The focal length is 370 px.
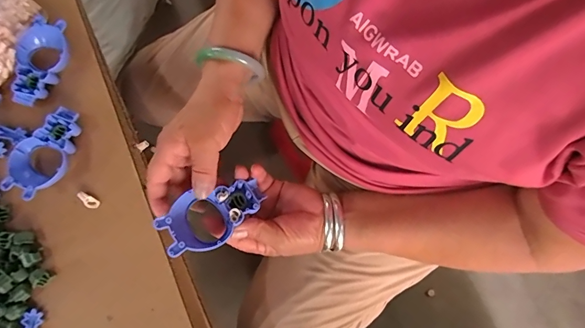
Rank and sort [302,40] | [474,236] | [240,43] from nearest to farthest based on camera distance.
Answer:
[302,40] → [474,236] → [240,43]

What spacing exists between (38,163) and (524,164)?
0.483 metres

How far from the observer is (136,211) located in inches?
16.38

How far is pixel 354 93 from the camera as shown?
0.870ft

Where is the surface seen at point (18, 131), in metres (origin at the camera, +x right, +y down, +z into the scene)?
(-0.317, -0.037, 0.443)

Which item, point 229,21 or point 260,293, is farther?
point 260,293

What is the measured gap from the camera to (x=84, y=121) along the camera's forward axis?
1.460ft

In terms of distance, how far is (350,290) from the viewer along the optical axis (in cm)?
41.6

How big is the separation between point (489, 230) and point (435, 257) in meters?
0.053

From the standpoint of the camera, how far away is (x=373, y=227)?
36.0 centimetres

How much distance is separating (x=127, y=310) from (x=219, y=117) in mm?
223

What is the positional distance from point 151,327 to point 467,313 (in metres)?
0.665

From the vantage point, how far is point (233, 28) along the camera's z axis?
35.9 centimetres

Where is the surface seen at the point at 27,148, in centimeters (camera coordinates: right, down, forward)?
(-29.6, -1.8, 42.9)

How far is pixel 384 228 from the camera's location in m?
0.355

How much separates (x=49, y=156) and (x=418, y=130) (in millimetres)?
415

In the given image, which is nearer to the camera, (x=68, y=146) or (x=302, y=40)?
(x=302, y=40)

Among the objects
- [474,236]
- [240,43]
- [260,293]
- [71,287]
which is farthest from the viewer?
[260,293]

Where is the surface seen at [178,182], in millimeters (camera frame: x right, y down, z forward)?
(-114, 19, 378)

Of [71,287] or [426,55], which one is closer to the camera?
[426,55]

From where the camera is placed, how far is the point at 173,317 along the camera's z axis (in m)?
0.387

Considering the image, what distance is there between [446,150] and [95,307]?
1.221ft

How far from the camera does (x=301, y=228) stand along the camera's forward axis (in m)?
0.373
